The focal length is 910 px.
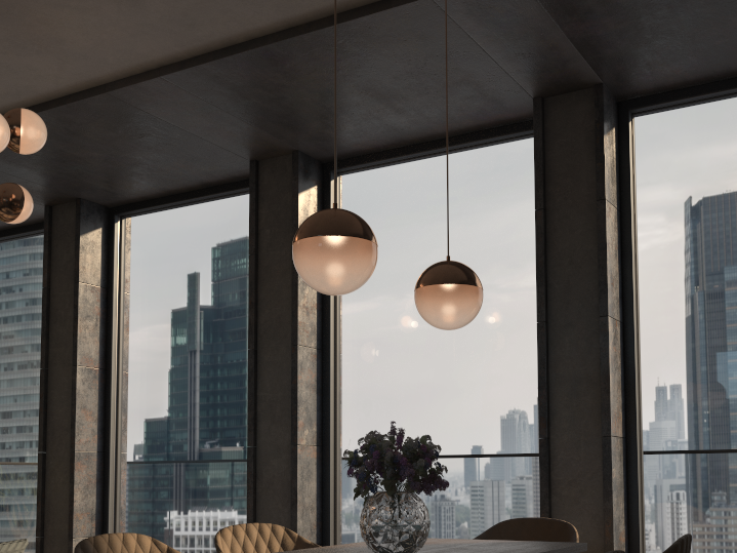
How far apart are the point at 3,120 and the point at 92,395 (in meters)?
3.17

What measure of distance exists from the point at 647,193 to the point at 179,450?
3508 mm

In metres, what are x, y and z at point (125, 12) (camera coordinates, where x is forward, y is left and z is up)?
(4.27, 1.06, 1.14)

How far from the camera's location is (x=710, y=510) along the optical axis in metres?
4.31

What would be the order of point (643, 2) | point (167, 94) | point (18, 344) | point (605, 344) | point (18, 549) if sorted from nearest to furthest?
point (18, 549)
point (643, 2)
point (605, 344)
point (167, 94)
point (18, 344)

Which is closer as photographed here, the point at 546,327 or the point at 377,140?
the point at 546,327

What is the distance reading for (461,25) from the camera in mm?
4208

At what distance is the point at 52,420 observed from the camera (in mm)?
6540

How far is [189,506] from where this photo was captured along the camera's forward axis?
19.9ft

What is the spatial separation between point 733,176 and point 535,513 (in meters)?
2.02

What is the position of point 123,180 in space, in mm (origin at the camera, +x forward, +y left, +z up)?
(6327, 1637, 629)

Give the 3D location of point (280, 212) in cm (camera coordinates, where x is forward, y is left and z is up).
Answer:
(576, 54, 38)

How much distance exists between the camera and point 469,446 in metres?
5.06

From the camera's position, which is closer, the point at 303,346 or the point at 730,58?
the point at 730,58

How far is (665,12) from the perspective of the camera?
13.3 ft

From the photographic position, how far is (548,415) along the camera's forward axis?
457 cm

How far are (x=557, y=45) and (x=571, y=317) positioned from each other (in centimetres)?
131

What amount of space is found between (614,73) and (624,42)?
0.32 meters

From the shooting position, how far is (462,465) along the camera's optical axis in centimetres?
507

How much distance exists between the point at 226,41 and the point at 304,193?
139 cm

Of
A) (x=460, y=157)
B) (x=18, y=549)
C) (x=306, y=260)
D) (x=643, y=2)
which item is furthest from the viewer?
(x=460, y=157)

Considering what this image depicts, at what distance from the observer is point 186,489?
6.12 metres

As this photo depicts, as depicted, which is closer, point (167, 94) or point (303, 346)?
point (167, 94)
